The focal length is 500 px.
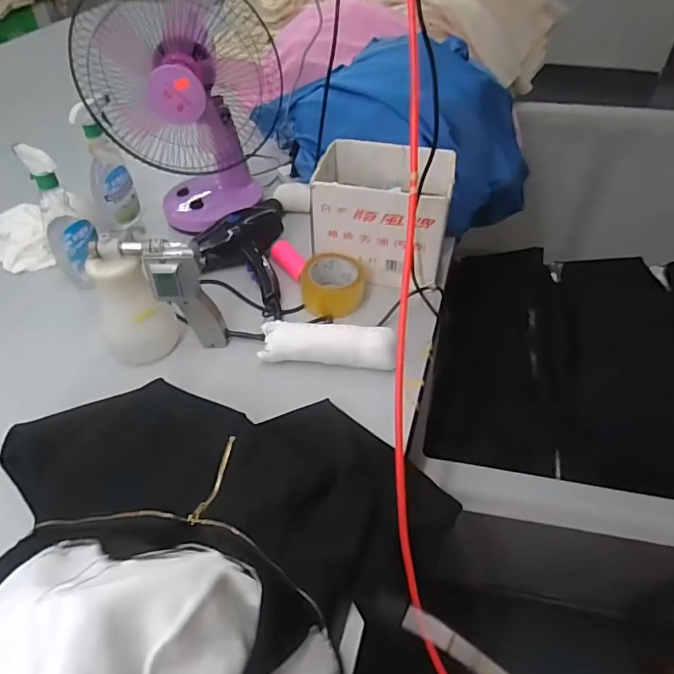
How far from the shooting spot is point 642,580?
1079mm

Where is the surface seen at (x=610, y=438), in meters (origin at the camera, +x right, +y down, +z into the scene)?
(0.569, 0.211, 1.044)

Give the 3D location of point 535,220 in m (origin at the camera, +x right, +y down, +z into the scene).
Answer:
(0.790, -0.463, 1.993)

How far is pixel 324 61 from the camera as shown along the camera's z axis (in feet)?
4.567

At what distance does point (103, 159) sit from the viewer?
959mm

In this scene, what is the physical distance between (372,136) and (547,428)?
26.23 inches

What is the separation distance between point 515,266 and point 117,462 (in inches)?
39.51

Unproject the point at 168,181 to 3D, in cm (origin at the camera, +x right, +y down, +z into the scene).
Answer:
(-36.7, -33.9, 109.0)

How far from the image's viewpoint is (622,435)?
3.318 ft

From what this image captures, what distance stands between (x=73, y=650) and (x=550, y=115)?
1.954m

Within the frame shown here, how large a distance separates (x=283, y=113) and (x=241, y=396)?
0.814 m

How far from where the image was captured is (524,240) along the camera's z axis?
2.043 metres

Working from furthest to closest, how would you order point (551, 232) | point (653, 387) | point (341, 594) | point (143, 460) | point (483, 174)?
point (551, 232), point (483, 174), point (653, 387), point (143, 460), point (341, 594)

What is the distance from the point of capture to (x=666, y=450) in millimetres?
930

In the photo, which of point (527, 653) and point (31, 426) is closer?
point (31, 426)

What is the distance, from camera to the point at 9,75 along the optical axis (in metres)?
1.741

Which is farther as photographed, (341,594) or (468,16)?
(468,16)

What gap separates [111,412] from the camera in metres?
0.653

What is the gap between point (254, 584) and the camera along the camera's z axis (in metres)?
0.421

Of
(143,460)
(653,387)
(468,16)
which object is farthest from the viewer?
(468,16)

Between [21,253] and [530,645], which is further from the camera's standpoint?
[530,645]

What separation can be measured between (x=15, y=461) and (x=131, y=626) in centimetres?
40.1

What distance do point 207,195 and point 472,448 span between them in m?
0.730
